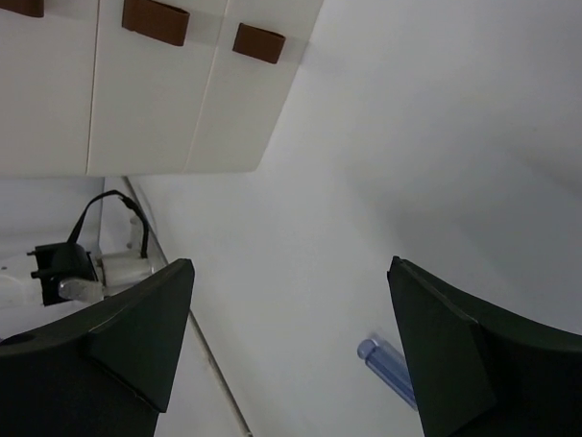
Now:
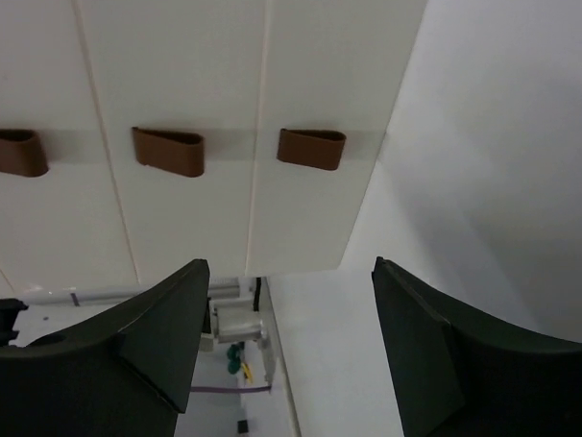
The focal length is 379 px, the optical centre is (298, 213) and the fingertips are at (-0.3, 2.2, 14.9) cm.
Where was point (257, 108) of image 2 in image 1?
out of view
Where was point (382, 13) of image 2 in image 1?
out of view
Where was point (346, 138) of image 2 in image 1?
[285, 39]
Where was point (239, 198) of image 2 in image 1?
[198, 82]
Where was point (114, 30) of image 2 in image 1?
out of view
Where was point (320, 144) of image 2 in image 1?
[269, 38]
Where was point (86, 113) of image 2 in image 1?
out of view
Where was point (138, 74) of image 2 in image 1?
out of view
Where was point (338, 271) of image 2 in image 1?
[254, 175]
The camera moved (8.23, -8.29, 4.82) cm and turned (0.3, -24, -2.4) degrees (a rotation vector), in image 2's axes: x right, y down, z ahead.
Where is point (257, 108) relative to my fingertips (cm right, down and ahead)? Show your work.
Match in image 1: out of view, so can't triangulate
Depth by eye ≈ 18.8 cm
Right of the camera = (x - centre x) × depth / focal length = (257 - 298) × 18.8 / 379 = -2.0 cm
Down from the camera = (y - centre y) × depth / focal length = (108 - 213) × 18.8 / 379 = -5.2 cm
From the fingertips = (right, down, depth) - fingertips = (-2.0, -5.2, 18.8) - (-0.3, 2.2, 14.9) = (-1.7, -7.4, 3.9) cm
Between the fingers? no
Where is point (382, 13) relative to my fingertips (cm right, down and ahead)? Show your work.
Match in image 1: out of view, so can't triangulate
Depth by eye ≈ 16.9 cm
Right of the camera = (x - centre x) × depth / focal length = (382 - 298) × 16.9 / 379 = 3.7 cm
Down from the camera = (y - centre y) × depth / focal length = (13 - 213) × 16.9 / 379 = -8.9 cm
From the fingertips = (right, down, depth) - fingertips = (3.7, -8.9, 16.9) - (-0.3, 2.2, 14.9) = (4.0, -11.1, 2.0) cm
Between the fingers? no
